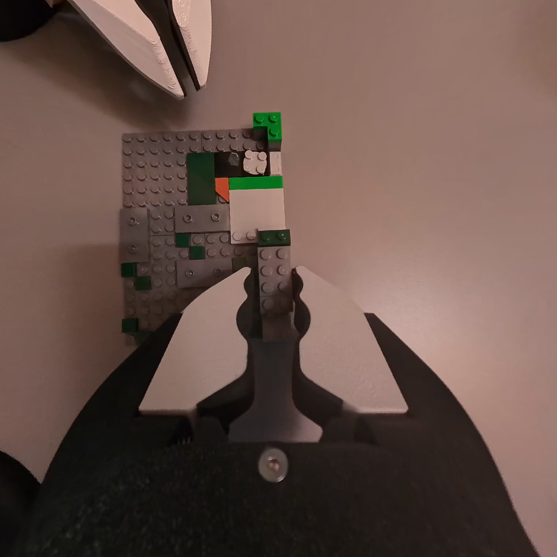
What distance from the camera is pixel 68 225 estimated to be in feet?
0.502

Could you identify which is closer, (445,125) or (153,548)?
(153,548)

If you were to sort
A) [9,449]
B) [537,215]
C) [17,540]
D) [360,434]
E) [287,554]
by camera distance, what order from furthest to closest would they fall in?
1. [537,215]
2. [9,449]
3. [17,540]
4. [360,434]
5. [287,554]

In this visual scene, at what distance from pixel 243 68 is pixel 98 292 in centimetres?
16.7

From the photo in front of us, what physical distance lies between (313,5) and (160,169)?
0.147m

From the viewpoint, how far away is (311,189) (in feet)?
0.528

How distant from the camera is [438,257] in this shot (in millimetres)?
160

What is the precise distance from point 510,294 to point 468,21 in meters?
0.180

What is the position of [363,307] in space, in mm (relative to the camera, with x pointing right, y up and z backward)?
(52, -18, -155)

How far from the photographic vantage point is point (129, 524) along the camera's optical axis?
0.040m

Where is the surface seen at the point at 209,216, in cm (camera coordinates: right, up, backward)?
(-4.1, 3.7, -15.1)

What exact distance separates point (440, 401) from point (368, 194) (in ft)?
0.425

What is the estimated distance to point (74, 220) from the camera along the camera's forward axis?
0.503ft

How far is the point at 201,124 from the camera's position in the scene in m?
0.163

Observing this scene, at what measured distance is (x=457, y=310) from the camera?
0.157 metres

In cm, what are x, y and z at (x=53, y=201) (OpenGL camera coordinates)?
(-13.7, 4.7, -15.4)

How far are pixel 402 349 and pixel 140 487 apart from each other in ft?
0.247

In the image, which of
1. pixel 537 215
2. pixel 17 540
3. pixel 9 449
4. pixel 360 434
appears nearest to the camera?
pixel 360 434

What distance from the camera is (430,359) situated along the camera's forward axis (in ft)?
0.504

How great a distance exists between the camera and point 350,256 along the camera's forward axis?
15.8cm

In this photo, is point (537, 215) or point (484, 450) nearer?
point (484, 450)

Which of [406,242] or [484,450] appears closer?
[484,450]

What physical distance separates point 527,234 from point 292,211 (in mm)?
148
